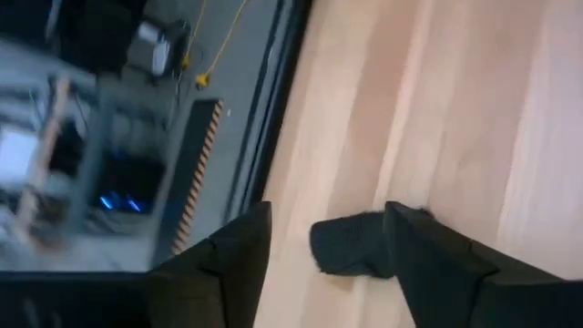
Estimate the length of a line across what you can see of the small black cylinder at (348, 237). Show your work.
True span ≈ 4.6 cm
Opposite edges: (345, 217), (354, 275)
Span in the image = sqrt((354 - 345)^2 + (275 - 217)^2) = 59 px
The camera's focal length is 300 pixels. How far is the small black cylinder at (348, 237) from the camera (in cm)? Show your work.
Depth = focal length * true span / span in the image = 300 * 4.6 / 59 = 23.4 cm
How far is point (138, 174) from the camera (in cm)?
279.8
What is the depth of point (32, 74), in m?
2.539
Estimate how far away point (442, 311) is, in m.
0.071
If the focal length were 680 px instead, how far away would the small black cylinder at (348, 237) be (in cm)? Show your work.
Depth = focal length * true span / span in the image = 680 * 4.6 / 59 = 53.0 cm
